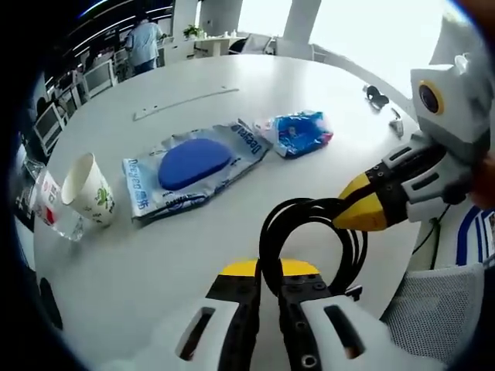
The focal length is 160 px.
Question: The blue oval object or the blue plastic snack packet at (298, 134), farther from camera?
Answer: The blue plastic snack packet sits farther back.

